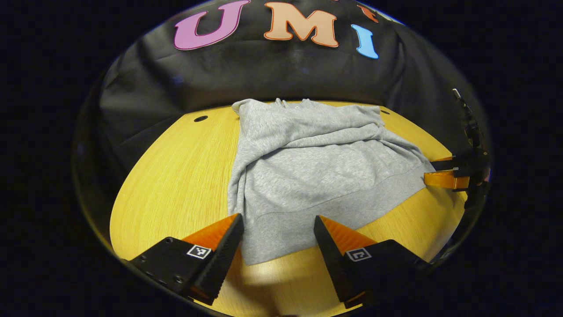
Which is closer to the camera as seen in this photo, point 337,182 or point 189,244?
point 189,244

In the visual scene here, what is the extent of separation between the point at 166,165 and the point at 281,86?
49.6 cm

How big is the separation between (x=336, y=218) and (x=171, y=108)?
677 mm

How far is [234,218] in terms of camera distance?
4.93 inches

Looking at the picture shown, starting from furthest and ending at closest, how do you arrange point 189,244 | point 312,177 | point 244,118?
1. point 244,118
2. point 312,177
3. point 189,244

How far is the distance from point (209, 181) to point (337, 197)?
180 millimetres

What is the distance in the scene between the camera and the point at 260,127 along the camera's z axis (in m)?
0.23

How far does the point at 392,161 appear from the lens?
213 millimetres

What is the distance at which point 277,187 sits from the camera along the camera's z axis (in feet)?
0.56

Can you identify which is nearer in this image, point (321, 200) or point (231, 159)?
point (321, 200)

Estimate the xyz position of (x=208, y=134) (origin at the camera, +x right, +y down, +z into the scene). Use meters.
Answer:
(-0.177, -0.074, 0.303)

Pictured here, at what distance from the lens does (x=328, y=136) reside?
0.26m

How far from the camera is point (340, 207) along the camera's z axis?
0.15 meters

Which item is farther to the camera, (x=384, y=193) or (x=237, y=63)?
(x=237, y=63)

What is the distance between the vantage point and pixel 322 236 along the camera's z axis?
4.24 inches

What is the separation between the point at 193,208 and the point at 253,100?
283 mm

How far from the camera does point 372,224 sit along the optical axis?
130mm

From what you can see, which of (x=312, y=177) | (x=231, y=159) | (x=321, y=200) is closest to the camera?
(x=321, y=200)

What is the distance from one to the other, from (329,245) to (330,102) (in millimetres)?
601

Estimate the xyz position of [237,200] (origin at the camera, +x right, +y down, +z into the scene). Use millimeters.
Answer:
(-53, 52, 158)

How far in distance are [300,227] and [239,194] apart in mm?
84

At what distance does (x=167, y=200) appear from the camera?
0.15m

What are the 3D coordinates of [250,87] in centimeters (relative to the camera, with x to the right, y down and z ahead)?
(-11.8, -32.4, 46.2)
